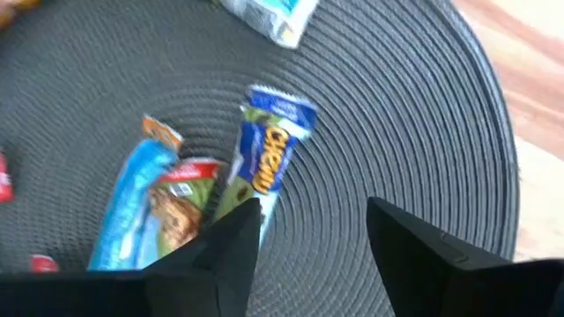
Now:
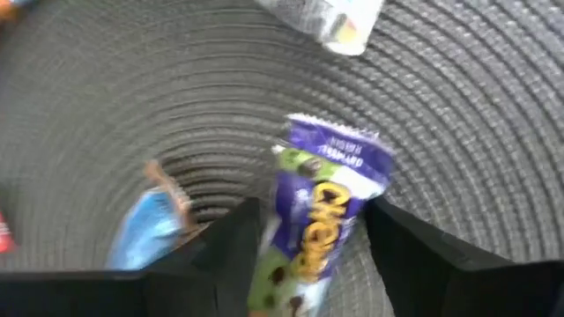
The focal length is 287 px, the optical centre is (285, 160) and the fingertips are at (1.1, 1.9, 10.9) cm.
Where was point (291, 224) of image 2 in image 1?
[252, 156]
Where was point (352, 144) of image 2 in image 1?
[290, 105]
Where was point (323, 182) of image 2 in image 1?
[271, 127]
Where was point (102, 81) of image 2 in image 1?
[104, 59]
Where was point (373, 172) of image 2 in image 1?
[303, 122]
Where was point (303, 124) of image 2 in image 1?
[259, 92]
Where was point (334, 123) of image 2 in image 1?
[280, 93]
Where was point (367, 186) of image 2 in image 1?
[299, 130]
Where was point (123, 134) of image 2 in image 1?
[122, 100]
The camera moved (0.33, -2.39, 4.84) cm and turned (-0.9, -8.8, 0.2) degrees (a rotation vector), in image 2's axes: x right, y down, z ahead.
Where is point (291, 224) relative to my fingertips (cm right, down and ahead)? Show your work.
Match in image 1: (252, 156)
Lens distortion: small
Without the rotation = (252, 156) rotated by (0.9, 8.8, -0.2) degrees = (296, 152)
Parallax in y = 152 - 224 = -72 px
Pixels from centre = 152 - 160 = -8 px
Depth = (focal length × move down - pixels from centre × move ahead) / parallax = (287 × (-2.39) - (-8) × 4.84) / (-72) = (-685.93 - (-38.72)) / (-72) = -647.21 / (-72) = 9.0 cm
Right of the camera = (x - centre x) × depth / focal length = (291 - 285) × 9.0 / 287 = 0.2 cm
Down from the camera = (y - centre y) × depth / focal length = (224 - 160) × 9.0 / 287 = 2.0 cm
From the fingertips = (right, down, depth) - fingertips = (0.2, 2.0, 9.0) - (1.1, 1.9, 10.9) = (-0.9, 0.1, -1.9) cm
Is that point where the fingertips would close? yes
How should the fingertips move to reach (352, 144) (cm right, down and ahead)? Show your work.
Match in image 1: (290, 105)
Lens distortion: small
Without the rotation = (290, 105) rotated by (0.9, 8.8, -0.2) degrees = (334, 99)
Parallax in y = 99 - 144 = -45 px
Pixels from centre = 99 - 160 = -61 px
Depth = (focal length × move down - pixels from centre × move ahead) / parallax = (287 × (-2.39) - (-61) × 4.84) / (-45) = (-685.93 - (-295.24)) / (-45) = -390.69 / (-45) = 8.7 cm
Right of the camera = (x - centre x) × depth / focal length = (352 - 285) × 8.7 / 287 = 2.0 cm
Down from the camera = (y - centre y) × depth / focal length = (144 - 160) × 8.7 / 287 = -0.5 cm
From the fingertips = (right, down, depth) - fingertips = (2.0, -0.5, 8.7) - (1.1, 1.9, 10.9) = (0.9, -2.4, -2.2) cm
Is that point where the fingertips would close? no
